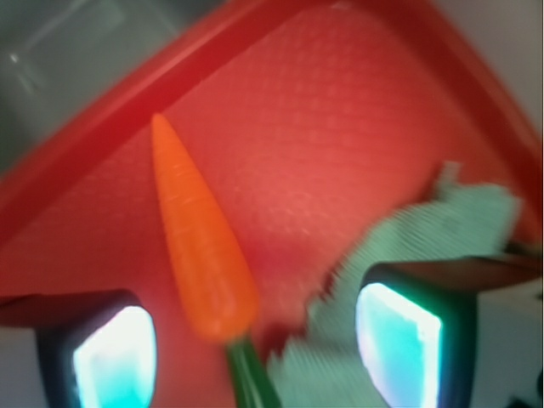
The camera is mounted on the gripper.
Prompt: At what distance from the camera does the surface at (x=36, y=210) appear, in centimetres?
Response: I'd estimate 12.4 centimetres.

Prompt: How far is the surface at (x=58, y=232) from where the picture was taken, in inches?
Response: About 4.9 inches from the camera.

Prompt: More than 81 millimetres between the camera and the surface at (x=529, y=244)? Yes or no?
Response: yes

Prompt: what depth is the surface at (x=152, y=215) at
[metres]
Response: About 0.127 metres.

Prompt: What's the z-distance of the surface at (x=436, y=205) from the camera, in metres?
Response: The camera is 0.116 metres from the surface at (x=436, y=205).

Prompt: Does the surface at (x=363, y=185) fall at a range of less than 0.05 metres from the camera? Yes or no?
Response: no

